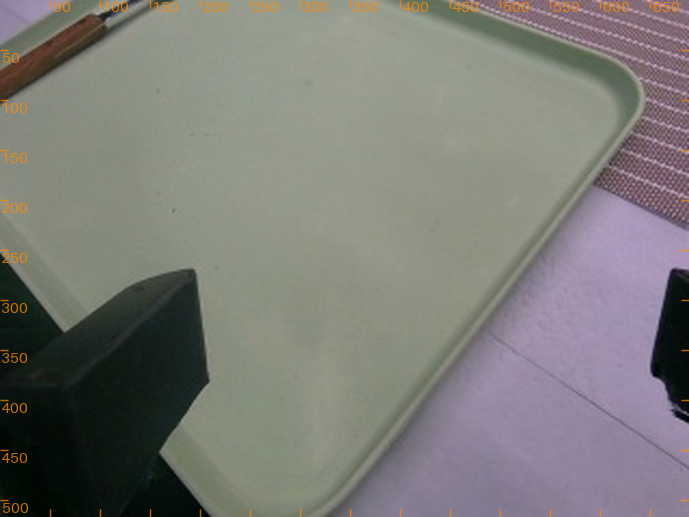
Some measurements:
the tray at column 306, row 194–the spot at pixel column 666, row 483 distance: 18.7 cm
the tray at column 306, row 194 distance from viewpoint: 23.5 cm
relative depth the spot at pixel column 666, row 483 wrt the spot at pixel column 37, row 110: -17.0 cm
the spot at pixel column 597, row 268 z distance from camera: 18.6 cm
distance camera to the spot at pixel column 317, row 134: 25.5 cm
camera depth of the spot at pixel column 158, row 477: 17.8 cm
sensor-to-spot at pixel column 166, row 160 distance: 26.8 cm
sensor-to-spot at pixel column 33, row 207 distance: 27.0 cm
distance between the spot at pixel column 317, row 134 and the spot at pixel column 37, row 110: 19.4 cm
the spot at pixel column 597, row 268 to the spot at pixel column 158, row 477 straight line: 19.0 cm
